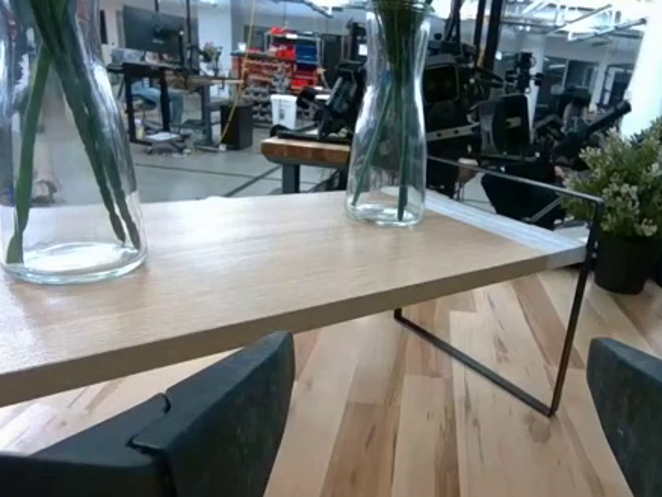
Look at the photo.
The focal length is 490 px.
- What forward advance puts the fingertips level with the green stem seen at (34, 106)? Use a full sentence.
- Counting only the direction the gripper points, the green stem seen at (34, 106) is ahead of the jaw tips by 11.4 centimetres.
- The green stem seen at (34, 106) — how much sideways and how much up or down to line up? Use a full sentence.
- Before approaching the green stem seen at (34, 106), the arm must first move 16.3 centimetres left and 5.3 centimetres up.
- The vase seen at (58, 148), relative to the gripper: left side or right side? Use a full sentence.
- In the photo, the vase seen at (58, 148) is found to the left of the gripper.
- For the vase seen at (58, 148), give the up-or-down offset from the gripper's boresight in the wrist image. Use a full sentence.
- In the gripper's frame, the vase seen at (58, 148) sits relative to its pointing line, up or down, at 3.6 centimetres up.
